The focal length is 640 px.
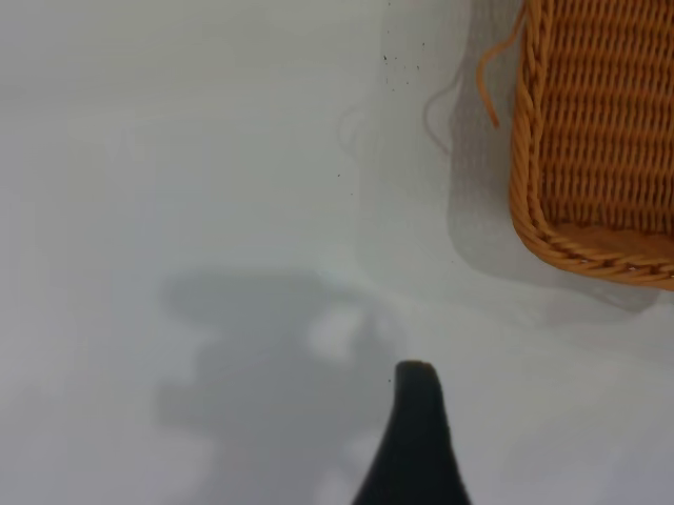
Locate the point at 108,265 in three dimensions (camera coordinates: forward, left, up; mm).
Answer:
(391, 142, -3)

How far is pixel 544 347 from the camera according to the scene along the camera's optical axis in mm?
413

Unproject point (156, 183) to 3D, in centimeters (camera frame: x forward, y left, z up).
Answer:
(39.8, 11.5, 4.7)

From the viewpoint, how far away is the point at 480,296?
0.41 metres

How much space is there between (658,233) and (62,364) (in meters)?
0.37

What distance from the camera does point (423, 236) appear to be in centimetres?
41.1

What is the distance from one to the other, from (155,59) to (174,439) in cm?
23.3

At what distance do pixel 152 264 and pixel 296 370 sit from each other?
0.358ft

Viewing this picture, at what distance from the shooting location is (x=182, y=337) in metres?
0.39

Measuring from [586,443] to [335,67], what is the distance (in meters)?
0.29

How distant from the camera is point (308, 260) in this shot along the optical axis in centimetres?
40.3

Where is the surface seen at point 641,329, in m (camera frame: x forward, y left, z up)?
(0.423, -0.193, -0.045)

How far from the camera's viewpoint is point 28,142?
39.2 cm

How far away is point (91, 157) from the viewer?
0.40 meters

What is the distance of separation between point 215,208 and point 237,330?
7.7cm

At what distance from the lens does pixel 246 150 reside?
1.330 feet

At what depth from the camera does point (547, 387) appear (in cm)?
41.0

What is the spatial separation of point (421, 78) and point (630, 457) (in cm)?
27.7
